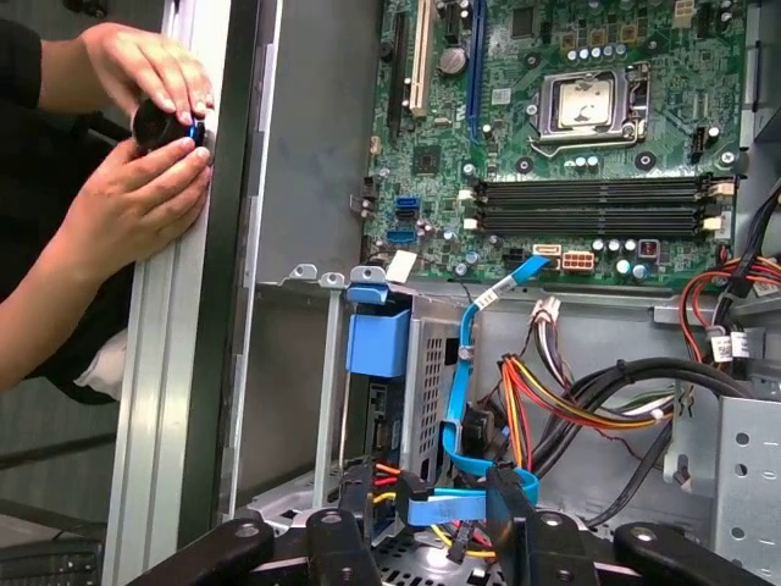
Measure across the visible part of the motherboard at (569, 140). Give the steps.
Real size ≈ 24.6 cm
Endpoints: (373, 133), (737, 146)
Size in the image = √((737 - 373)² + (146 - 133)²) = 364 px
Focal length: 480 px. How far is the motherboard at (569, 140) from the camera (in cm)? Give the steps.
Depth = focal length · real size / size in the image = 480 · 24.6 / 364 = 32.4 cm
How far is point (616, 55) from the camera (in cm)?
31.8
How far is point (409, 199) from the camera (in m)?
0.362
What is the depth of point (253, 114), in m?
0.236
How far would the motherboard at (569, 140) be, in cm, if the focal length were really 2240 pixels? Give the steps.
Depth = focal length · real size / size in the image = 2240 · 24.6 / 364 = 151.4 cm
